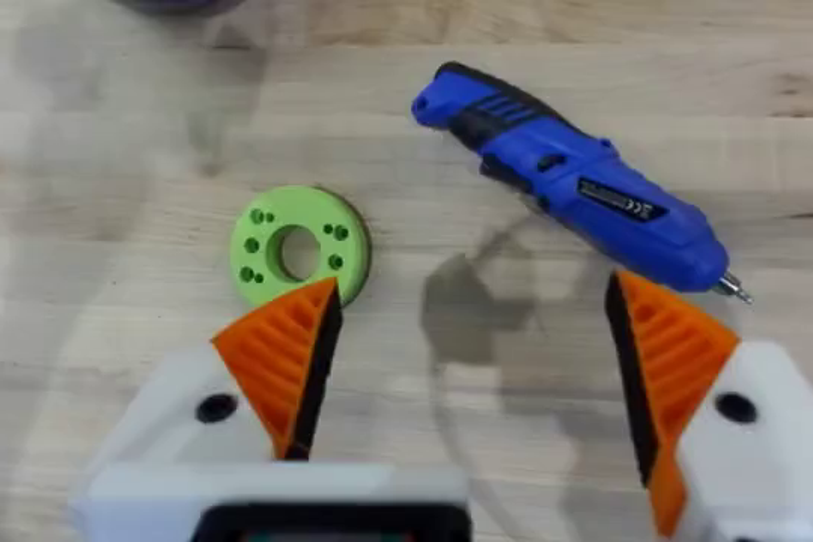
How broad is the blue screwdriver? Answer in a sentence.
To grasp the blue screwdriver, the gripper must open about 5.2 centimeters.

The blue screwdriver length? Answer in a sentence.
Taking its longest dimension, the blue screwdriver measures about 22.4 centimeters.

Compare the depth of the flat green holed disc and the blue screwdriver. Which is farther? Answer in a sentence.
For the flat green holed disc versus the blue screwdriver, the deeper object is the flat green holed disc.

